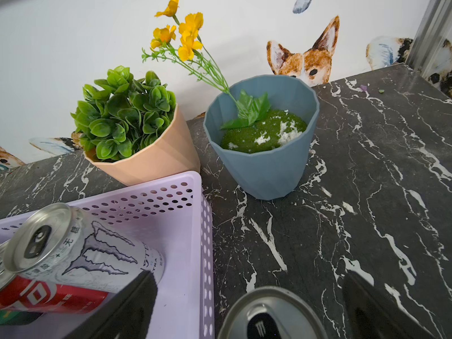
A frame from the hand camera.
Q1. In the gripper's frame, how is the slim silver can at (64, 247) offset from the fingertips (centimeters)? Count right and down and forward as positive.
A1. -15.0, 3.2, 4.8

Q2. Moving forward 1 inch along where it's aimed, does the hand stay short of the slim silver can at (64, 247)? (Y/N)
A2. Y

